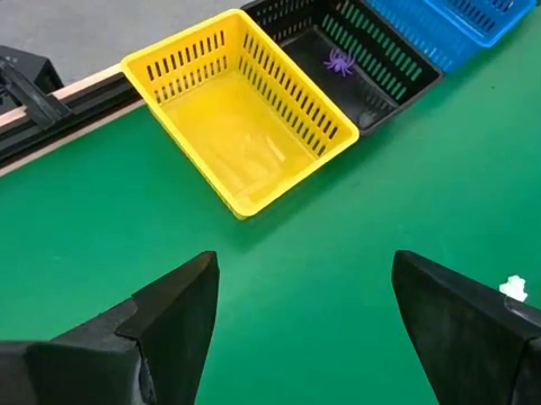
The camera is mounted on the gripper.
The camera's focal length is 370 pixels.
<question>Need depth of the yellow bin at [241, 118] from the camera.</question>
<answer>Somewhere near 31.8 cm.</answer>
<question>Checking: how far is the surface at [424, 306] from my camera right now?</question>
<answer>8.7 cm.</answer>
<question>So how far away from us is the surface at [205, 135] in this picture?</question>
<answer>Somewhere near 30.7 cm.</answer>
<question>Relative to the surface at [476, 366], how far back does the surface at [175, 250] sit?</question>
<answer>Estimated 20.3 cm.</answer>
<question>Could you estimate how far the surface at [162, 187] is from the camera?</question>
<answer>Roughly 29.0 cm from the viewpoint.</answer>
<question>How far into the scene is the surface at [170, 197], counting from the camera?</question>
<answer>Roughly 28.8 cm.</answer>
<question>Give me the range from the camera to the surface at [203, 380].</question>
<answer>24.1 cm or so.</answer>
